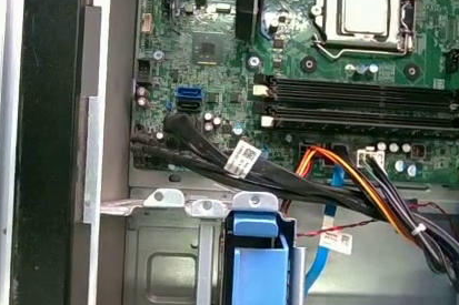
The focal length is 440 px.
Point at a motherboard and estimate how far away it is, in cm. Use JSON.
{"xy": [295, 31], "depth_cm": 30.9}
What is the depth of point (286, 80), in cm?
30.0
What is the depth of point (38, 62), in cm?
14.5
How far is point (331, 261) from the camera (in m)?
0.330
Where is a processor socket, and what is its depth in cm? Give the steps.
Location: (359, 16)
Endpoints: (312, 14), (413, 19)
Apparent span = √((413 − 312)² + (19 − 14)²) = 101 px
True span ≈ 7.3 cm
Depth = focal length × true span / apparent span = 440 × 7.3 / 101 = 31.8 cm
